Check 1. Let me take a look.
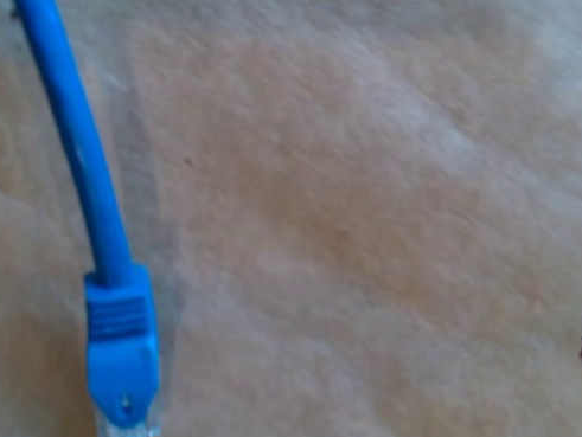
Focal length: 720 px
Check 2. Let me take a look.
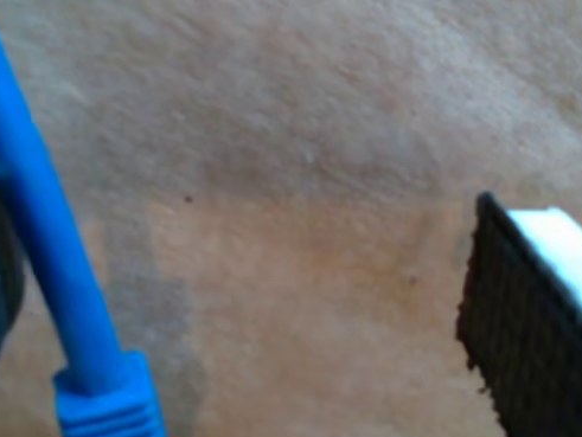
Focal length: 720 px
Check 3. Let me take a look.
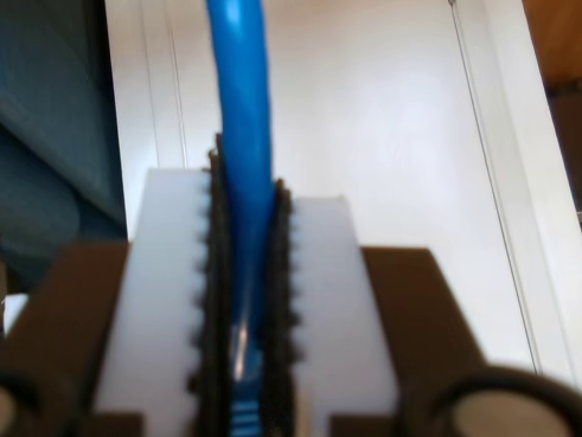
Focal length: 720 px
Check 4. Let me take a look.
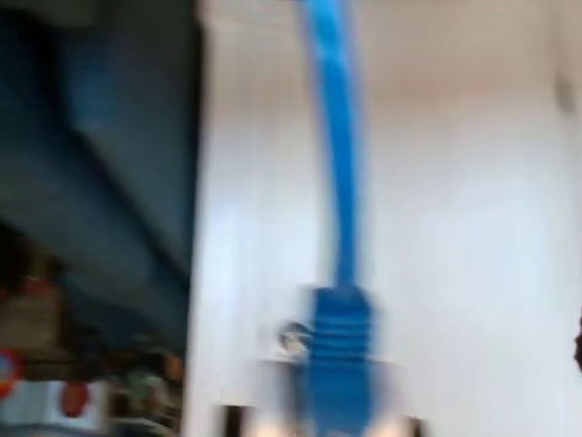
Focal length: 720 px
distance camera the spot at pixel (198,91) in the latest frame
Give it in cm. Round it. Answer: Approx. 181 centimeters.
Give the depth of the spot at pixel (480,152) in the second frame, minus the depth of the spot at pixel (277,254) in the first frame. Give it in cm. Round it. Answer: -5 centimeters.
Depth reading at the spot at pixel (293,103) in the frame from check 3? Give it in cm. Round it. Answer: Approx. 176 centimeters.
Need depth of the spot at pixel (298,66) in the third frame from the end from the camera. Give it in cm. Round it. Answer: Approx. 10 centimeters.
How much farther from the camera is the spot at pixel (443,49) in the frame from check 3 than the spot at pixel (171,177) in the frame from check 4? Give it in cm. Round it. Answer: 27 centimeters.
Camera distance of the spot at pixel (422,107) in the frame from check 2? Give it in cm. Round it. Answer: Approx. 10 centimeters.
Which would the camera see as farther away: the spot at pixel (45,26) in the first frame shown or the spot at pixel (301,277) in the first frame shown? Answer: The spot at pixel (301,277) in the first frame shown.
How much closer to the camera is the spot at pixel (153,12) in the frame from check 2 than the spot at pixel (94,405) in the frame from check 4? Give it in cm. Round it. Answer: 301 centimeters.
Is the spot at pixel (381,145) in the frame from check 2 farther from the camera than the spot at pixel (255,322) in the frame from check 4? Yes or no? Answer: No.
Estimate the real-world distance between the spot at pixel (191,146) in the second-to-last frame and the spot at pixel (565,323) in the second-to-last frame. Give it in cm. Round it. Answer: Approx. 95 centimeters.
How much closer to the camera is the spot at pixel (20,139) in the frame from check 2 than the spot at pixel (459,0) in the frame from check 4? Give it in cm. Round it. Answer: 178 centimeters.
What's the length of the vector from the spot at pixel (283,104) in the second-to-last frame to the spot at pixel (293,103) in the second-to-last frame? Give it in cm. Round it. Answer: Approx. 2 centimeters.
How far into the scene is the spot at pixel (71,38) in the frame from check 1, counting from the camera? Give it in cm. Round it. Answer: Approx. 13 centimeters.
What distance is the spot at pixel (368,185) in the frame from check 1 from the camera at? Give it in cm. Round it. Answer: Approx. 15 centimeters.
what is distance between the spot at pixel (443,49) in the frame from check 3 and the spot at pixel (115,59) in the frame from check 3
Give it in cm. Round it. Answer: Approx. 81 centimeters.
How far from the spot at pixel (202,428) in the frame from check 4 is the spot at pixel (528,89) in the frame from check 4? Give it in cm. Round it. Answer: Approx. 110 centimeters.
